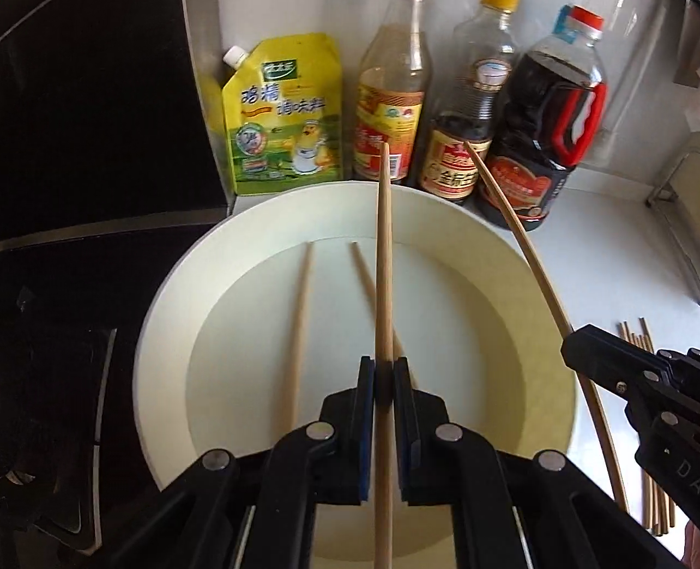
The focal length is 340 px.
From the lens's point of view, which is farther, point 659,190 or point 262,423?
point 659,190

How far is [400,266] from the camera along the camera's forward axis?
0.936 ft

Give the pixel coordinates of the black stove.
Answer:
(48, 308)

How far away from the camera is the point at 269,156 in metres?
0.334

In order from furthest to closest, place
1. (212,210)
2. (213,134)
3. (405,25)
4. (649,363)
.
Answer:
(212,210)
(213,134)
(405,25)
(649,363)

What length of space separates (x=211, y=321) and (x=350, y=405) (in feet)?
0.638

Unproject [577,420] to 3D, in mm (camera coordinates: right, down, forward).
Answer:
(137, 85, 158)

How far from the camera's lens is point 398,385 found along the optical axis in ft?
0.334

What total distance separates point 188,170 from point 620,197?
62.3 centimetres

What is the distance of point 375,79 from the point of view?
247mm

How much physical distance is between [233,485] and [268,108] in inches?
13.10

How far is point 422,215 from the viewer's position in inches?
10.61

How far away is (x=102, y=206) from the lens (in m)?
0.316

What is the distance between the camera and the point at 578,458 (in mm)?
212

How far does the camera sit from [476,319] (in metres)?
0.260

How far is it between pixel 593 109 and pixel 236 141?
0.357 meters

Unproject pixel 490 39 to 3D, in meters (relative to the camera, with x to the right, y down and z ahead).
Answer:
(0.109, -0.201, 0.200)

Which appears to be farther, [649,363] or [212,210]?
[212,210]
